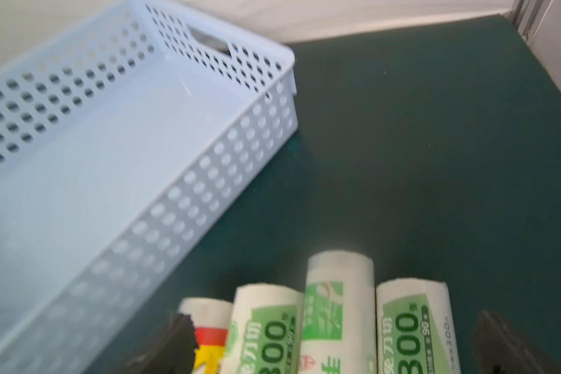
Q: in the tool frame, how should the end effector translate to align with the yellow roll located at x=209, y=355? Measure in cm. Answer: 7.2 centimetres left, 9.1 centimetres down
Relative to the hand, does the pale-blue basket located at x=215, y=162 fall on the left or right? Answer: left
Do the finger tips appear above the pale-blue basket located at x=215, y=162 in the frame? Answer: no
